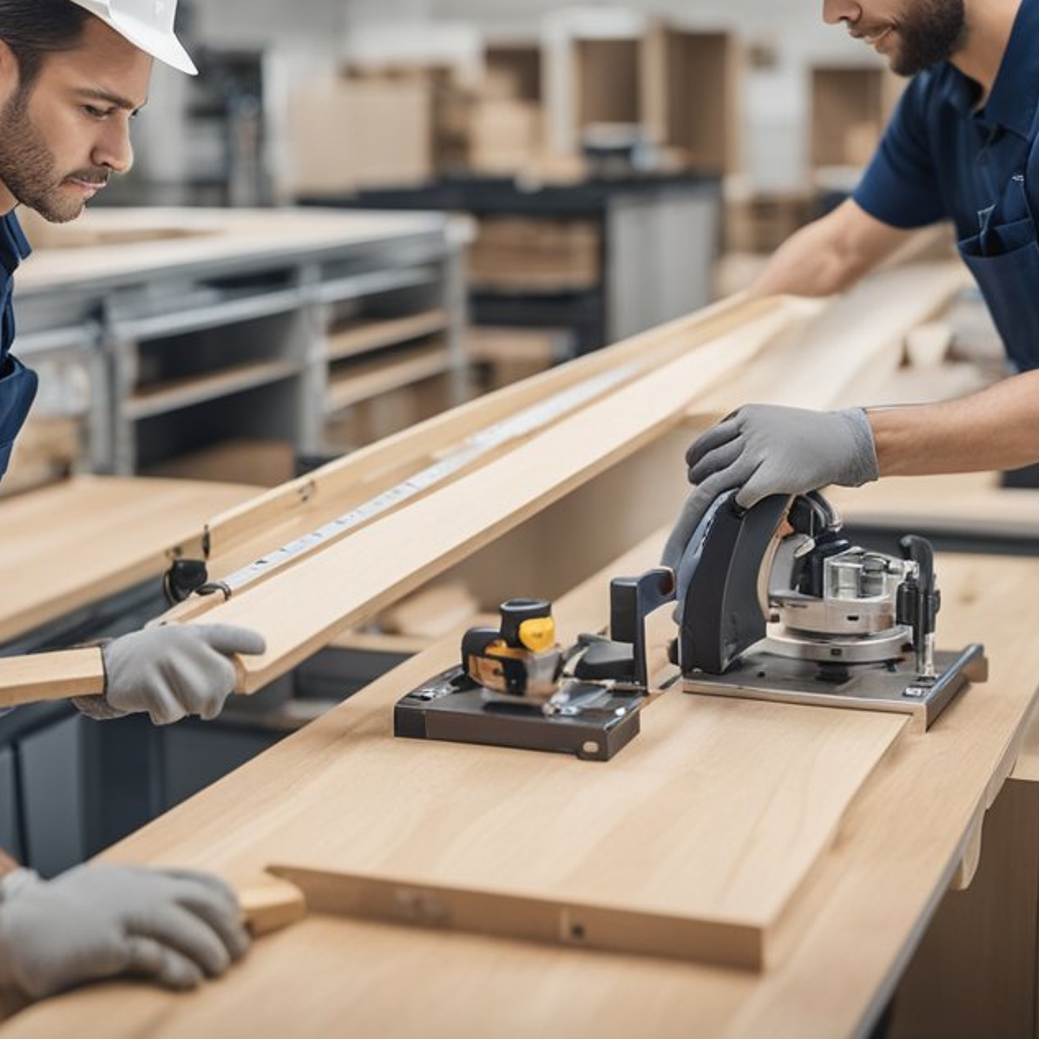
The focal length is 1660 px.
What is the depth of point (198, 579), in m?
1.666
